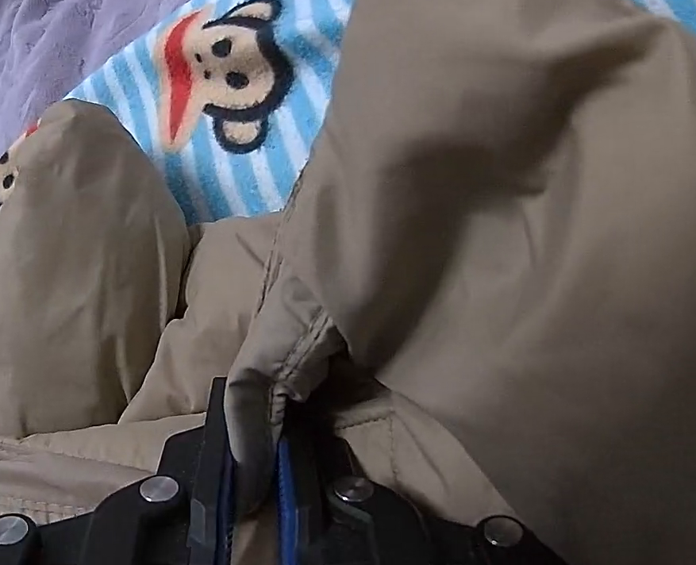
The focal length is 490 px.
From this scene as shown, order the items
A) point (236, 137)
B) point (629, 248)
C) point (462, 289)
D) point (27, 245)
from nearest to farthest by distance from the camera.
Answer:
point (629, 248), point (462, 289), point (27, 245), point (236, 137)

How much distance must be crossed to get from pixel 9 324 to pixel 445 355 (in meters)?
0.140

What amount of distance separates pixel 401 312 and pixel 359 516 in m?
0.042

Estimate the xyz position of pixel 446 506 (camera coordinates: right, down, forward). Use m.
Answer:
(0.021, 0.044, 0.090)

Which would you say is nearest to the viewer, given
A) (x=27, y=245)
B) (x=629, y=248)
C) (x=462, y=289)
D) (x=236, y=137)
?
(x=629, y=248)

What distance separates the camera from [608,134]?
79mm

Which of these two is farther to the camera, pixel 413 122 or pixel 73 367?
pixel 73 367

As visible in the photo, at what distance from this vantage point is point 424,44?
3.43 inches

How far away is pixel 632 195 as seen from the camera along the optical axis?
0.247 ft

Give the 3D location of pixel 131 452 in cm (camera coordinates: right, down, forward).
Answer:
(-5.8, 4.8, 12.0)

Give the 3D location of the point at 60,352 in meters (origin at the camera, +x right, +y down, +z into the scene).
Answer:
(-0.093, 0.024, 0.139)

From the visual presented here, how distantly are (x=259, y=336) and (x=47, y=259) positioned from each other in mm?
89

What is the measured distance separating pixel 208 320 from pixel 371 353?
61 mm

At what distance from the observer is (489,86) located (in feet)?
0.273

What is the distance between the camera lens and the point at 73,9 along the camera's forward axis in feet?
0.983

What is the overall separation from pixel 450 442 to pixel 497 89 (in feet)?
0.229

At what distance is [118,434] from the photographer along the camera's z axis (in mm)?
125

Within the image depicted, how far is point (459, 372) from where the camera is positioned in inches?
3.76

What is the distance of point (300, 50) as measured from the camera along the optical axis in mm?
172

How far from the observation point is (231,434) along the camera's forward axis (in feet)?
0.304

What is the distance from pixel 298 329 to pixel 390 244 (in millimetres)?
26

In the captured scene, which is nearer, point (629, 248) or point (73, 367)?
point (629, 248)
